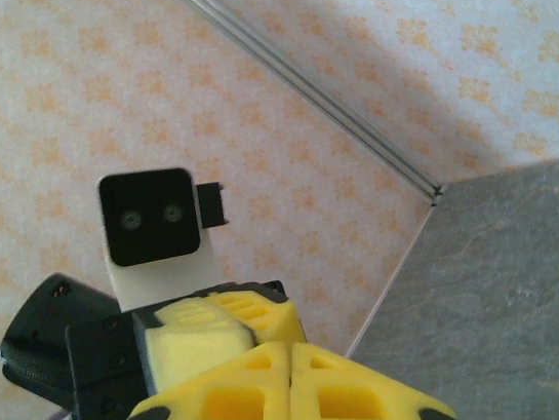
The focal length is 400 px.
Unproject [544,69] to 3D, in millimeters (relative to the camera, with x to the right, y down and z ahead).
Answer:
(323, -172, 475)

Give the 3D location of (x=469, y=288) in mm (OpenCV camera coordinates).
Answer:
(275, 113, 570)

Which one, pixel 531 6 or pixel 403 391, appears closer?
pixel 403 391

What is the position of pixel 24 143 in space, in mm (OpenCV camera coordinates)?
(-442, -115, 704)

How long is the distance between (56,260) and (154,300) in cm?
62.3

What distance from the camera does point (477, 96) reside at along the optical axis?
1.908ft

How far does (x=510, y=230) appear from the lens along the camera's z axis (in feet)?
1.865

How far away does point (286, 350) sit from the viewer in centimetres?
8.5

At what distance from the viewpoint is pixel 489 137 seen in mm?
640

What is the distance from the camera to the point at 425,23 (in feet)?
1.727

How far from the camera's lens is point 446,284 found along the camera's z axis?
618 mm

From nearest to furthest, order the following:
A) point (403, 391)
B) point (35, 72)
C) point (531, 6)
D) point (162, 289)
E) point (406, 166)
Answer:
1. point (403, 391)
2. point (162, 289)
3. point (531, 6)
4. point (35, 72)
5. point (406, 166)

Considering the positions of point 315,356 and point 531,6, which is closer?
point 315,356

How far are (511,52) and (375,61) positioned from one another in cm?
21.8

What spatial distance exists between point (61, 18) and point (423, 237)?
0.778 metres

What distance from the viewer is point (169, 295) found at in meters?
0.184

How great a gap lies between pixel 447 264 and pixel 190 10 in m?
0.670

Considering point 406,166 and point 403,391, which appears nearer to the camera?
point 403,391

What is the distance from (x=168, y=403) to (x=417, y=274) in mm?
693

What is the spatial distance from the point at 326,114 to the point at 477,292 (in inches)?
18.19

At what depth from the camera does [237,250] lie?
0.784m

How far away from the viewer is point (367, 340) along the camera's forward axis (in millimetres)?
712

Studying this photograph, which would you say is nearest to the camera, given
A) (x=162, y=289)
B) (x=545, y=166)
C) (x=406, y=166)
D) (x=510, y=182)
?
(x=162, y=289)
